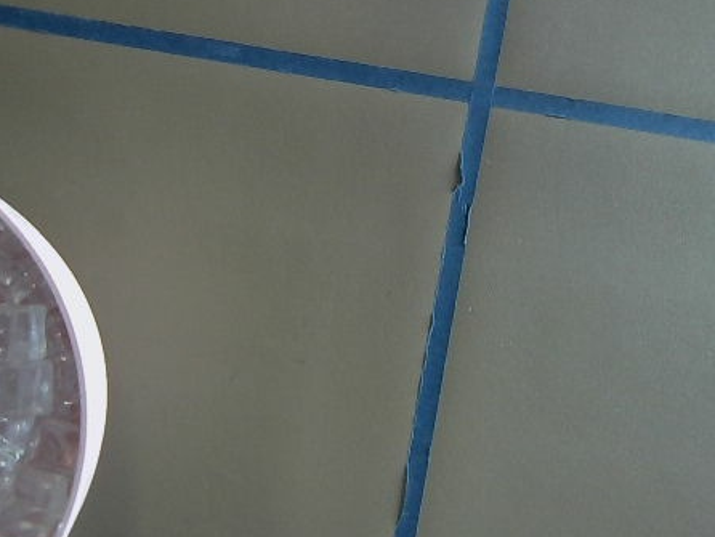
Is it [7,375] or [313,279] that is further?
[313,279]

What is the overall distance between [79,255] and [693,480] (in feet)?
1.019

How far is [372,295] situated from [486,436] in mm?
86

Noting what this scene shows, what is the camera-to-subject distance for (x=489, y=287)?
0.351 m

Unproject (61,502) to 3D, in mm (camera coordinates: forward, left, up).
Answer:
(299, 119, -95)

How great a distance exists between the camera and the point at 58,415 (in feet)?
1.008

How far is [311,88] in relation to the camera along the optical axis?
35.2 cm

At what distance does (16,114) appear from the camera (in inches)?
13.94

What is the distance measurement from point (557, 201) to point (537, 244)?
2.2cm

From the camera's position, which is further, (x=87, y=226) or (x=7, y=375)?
(x=87, y=226)

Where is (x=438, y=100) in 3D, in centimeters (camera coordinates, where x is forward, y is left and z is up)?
(35.1, -3.8, 8.0)

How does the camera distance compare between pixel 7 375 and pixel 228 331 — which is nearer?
pixel 7 375

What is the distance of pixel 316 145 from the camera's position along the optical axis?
0.352m

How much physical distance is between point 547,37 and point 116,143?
21.0 centimetres

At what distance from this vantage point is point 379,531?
35.3 cm

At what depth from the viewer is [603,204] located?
350mm

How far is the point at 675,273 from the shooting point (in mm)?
350

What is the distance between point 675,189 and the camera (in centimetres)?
34.9

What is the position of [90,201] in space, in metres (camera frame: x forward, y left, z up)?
(0.354, 0.127, 0.032)

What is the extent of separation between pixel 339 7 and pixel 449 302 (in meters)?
0.149

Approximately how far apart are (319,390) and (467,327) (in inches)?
3.00
